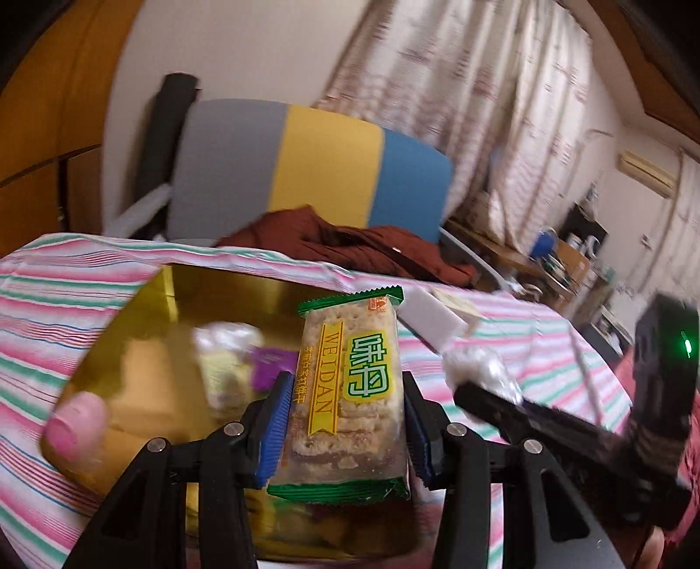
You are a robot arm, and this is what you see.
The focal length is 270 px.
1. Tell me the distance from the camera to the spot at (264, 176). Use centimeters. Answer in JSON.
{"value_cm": 82.2}
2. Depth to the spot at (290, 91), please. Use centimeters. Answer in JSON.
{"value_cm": 85.8}
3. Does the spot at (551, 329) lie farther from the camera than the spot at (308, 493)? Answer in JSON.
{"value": true}
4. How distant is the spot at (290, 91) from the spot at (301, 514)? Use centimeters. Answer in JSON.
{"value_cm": 129.2}
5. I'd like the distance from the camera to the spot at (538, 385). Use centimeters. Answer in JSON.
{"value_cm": 36.7}
